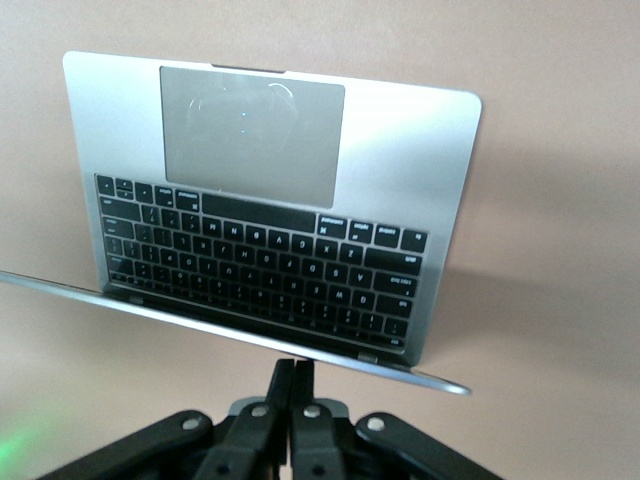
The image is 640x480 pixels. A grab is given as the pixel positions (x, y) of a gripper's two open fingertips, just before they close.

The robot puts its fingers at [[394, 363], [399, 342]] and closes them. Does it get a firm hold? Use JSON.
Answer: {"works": true}

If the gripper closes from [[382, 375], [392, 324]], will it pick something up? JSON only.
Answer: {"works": true}

